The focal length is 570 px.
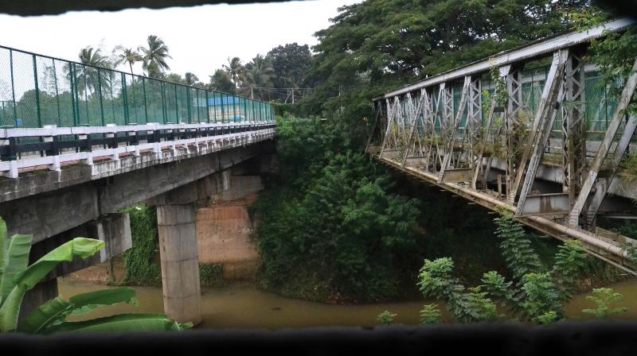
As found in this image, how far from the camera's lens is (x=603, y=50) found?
589 cm

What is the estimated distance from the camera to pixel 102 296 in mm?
4410

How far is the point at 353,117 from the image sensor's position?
2427cm

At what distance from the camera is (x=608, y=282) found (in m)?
20.5

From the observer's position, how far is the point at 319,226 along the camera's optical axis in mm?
20656

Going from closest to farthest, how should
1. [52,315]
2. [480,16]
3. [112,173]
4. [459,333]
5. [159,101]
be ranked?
[459,333], [52,315], [112,173], [159,101], [480,16]

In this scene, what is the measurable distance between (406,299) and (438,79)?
9.21 meters

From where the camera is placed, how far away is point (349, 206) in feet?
65.3

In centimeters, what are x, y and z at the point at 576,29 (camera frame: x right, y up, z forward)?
(302, 175, 663)

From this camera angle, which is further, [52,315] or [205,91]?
[205,91]

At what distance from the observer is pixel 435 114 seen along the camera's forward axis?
1498 cm

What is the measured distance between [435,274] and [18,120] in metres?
6.59

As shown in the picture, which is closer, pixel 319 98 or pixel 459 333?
pixel 459 333

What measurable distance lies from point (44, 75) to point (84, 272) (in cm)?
1936

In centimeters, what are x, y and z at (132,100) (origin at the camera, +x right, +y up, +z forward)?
(-433, 181, 1320)

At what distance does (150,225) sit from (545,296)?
21.4 m

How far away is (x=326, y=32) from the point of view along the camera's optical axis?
1033 inches

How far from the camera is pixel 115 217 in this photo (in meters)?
11.9

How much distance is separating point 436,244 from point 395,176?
3150 millimetres

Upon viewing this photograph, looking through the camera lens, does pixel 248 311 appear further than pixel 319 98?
No

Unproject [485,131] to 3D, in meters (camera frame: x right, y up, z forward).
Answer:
(3.03, 0.85, 10.30)

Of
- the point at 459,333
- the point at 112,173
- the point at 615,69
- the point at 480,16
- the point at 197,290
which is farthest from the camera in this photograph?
the point at 480,16

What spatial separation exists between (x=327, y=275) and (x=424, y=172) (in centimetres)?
740
